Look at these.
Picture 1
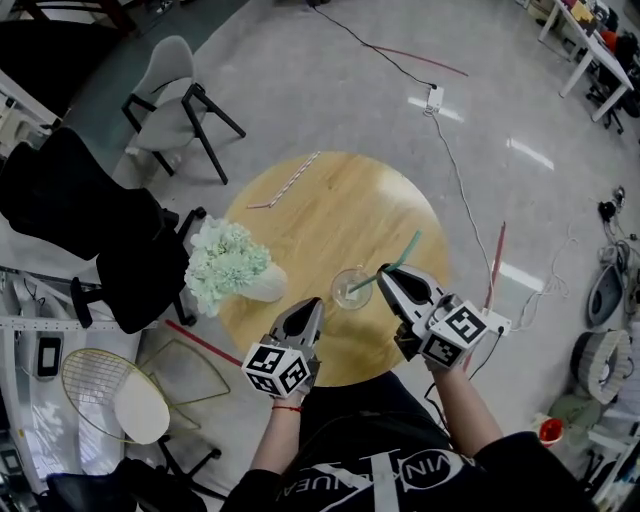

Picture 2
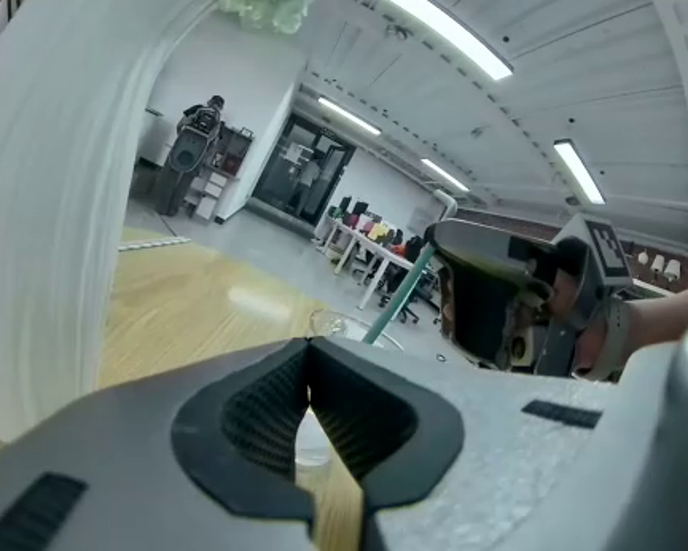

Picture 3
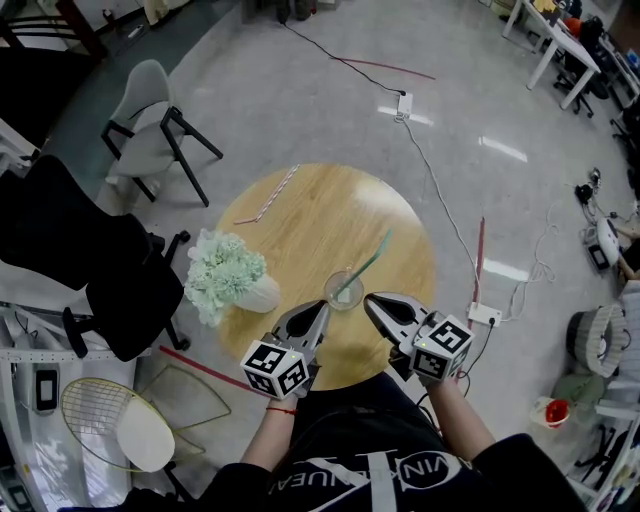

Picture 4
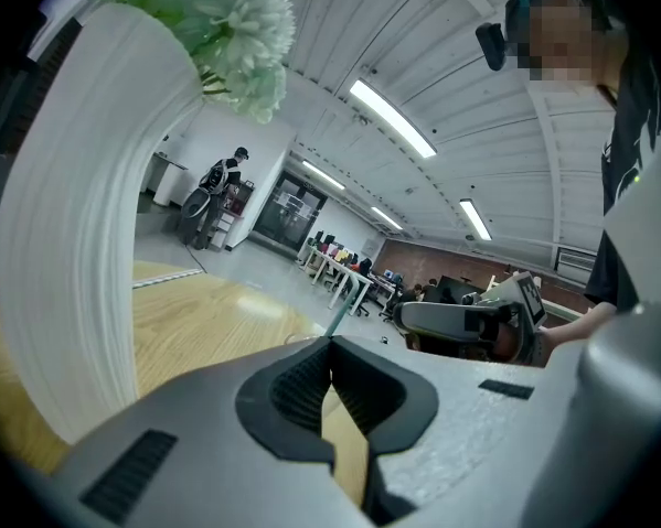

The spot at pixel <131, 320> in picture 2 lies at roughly 0.18 m from the camera.
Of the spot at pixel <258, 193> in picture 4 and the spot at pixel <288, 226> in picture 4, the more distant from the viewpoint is the spot at pixel <288, 226> in picture 4.
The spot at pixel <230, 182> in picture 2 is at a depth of 2.82 m.
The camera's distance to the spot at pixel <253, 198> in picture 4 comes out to 2.88 m.
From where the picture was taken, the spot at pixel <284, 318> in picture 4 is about 0.40 m away.
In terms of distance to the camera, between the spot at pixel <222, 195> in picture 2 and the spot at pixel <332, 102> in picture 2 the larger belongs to the spot at pixel <332, 102> in picture 2.
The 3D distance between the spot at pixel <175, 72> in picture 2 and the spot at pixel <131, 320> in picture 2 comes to 3.89 m.
